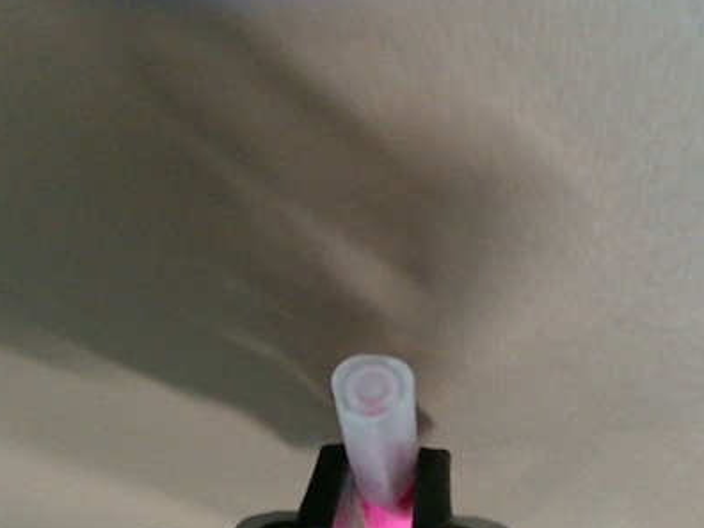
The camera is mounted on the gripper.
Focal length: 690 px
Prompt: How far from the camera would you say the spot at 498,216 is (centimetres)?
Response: 10.7 cm

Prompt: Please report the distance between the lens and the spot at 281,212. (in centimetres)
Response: 11.0 cm

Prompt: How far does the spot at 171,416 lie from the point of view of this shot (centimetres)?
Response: 15.9 cm

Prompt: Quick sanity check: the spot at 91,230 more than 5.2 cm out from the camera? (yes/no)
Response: yes

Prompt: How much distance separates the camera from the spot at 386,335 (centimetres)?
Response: 13.2 cm

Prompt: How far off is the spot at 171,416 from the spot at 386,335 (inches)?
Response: 2.3 in

